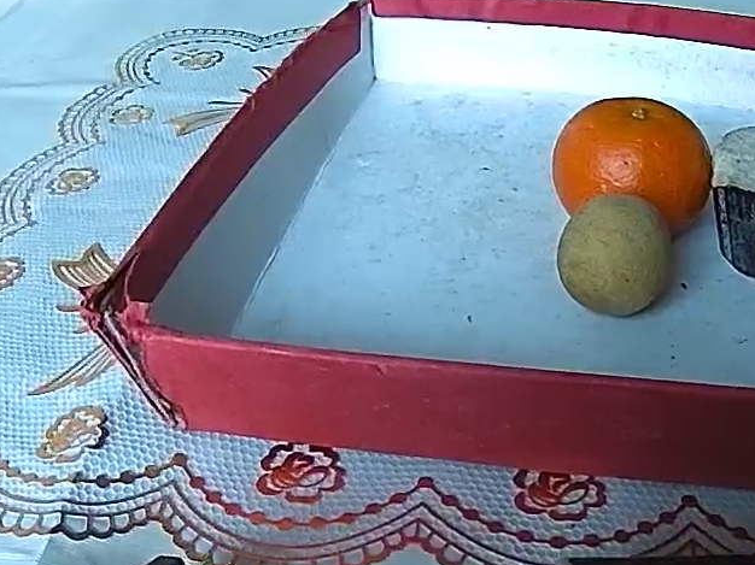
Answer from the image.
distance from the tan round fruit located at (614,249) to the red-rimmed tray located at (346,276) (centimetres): 7
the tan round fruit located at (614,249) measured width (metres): 0.03
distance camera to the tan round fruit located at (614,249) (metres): 0.20
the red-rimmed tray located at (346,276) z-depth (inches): 9
